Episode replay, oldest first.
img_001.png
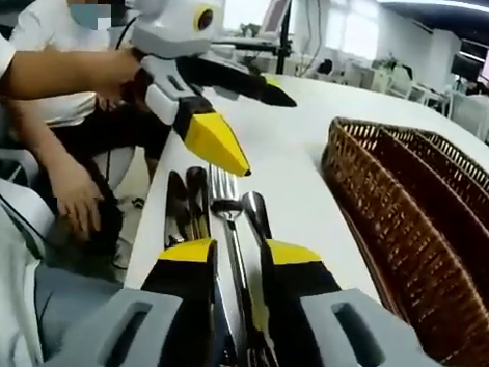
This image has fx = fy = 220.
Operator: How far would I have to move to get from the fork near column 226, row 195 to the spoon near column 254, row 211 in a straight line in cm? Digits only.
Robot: 2.8
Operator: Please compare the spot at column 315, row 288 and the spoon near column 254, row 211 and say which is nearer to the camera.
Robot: spot at column 315, row 288
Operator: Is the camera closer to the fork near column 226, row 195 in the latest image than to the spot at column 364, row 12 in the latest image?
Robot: yes
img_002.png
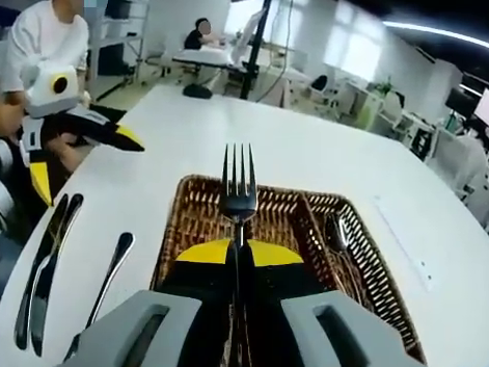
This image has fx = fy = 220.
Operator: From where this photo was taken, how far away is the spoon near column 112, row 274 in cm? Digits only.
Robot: 19.0
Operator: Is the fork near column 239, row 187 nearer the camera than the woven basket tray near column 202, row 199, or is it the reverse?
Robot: fork
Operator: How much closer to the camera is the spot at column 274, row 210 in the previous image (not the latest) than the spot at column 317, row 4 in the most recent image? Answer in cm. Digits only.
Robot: 259.9
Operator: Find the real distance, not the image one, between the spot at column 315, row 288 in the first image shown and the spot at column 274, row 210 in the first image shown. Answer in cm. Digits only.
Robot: 11.5
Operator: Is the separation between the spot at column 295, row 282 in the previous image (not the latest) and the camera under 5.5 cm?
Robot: no
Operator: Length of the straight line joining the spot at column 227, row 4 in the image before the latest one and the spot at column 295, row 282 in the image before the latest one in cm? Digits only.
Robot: 416.9
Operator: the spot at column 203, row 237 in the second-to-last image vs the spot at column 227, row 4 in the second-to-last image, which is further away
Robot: spot at column 227, row 4 in the second-to-last image
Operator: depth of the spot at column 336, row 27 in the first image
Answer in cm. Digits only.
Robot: 311.6
